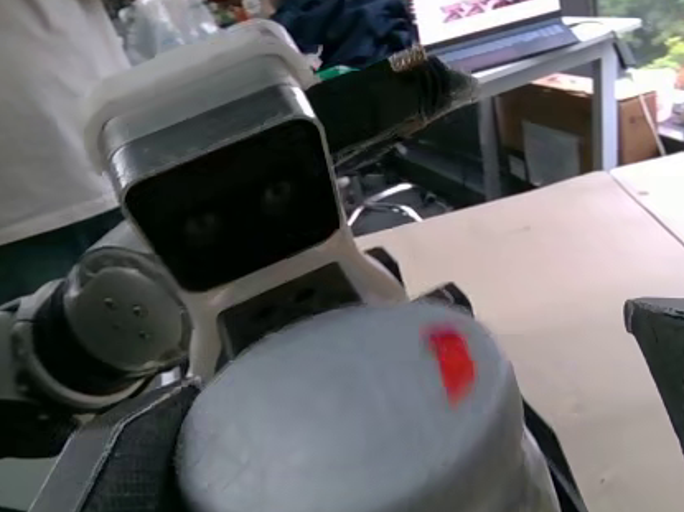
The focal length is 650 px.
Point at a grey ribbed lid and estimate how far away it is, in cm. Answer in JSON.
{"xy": [335, 461], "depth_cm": 8.2}
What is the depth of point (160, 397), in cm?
8.9
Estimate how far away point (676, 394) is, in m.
0.087
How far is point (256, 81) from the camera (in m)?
0.122
